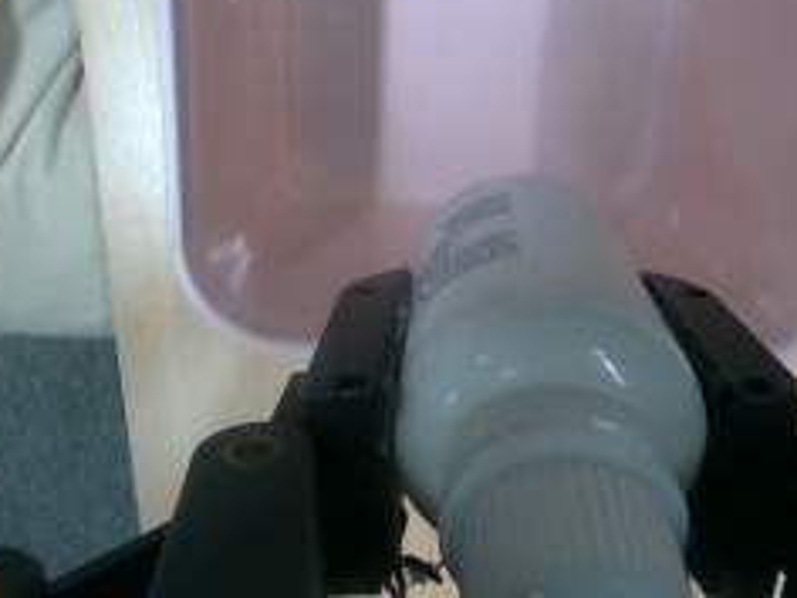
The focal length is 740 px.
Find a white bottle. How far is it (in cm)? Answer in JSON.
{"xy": [552, 430], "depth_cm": 6.8}
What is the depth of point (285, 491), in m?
0.066
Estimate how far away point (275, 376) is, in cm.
30.9
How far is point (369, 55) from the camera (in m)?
0.262
